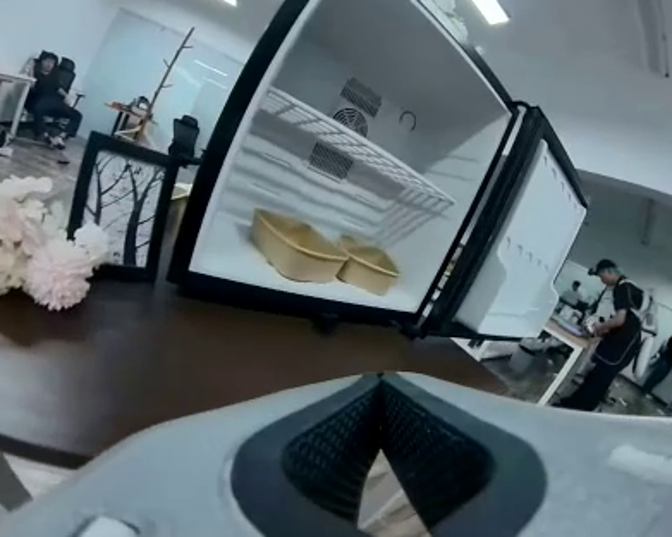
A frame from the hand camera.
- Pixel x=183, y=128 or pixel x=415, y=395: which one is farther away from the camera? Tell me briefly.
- Between pixel x=183, y=128 and pixel x=415, y=395, the object deeper in the scene is pixel x=183, y=128.
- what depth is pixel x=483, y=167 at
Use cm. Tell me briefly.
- Pixel x=483, y=167 is at a depth of 39.6cm.
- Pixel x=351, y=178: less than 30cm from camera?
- No
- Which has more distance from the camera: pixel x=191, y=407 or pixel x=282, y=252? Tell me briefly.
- Measured from the camera, the farther of pixel x=282, y=252 and pixel x=191, y=407 is pixel x=282, y=252.
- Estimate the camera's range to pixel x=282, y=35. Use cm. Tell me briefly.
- The z-distance from the camera to pixel x=282, y=35 is 21.1cm.
